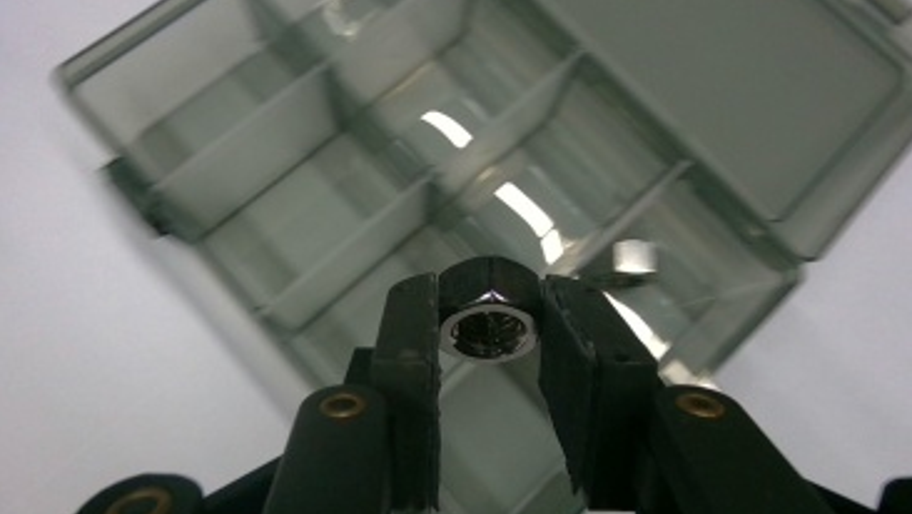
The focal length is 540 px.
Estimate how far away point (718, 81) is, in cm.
21.4
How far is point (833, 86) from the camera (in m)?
0.216
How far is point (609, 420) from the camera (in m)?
0.071
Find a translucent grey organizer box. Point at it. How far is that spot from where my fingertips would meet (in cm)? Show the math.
Where the fingertips would meet: pixel (488, 318), depth ≈ 11.2 cm
Translucent grey organizer box: pixel (616, 168), depth ≈ 20.7 cm
Forward = object depth − fingertip depth = 20.7 − 11.2 = 9.5 cm
Right of the fingertips ≈ 5.7 cm
Down from the fingertips ≈ -5.1 cm
Total distance = √(forward² + right² + down²) = √(9.5² + 5.7² + (-5.1)²) = 12.2 cm
